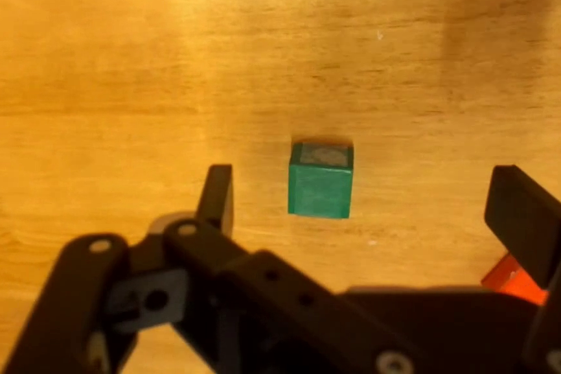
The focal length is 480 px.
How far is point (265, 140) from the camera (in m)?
0.270
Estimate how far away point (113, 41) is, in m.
0.257
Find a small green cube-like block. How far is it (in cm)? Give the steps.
Position in the image: (320, 183)
Endpoints: (318, 217), (322, 141)
Apparent span = √((322 - 318)² + (217 - 141)²) = 76 px
Real span ≈ 4.1 cm
Distance from the camera = focal length · real span / apparent span = 480 · 4.1 / 76 = 25.9 cm
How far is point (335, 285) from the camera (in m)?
0.311
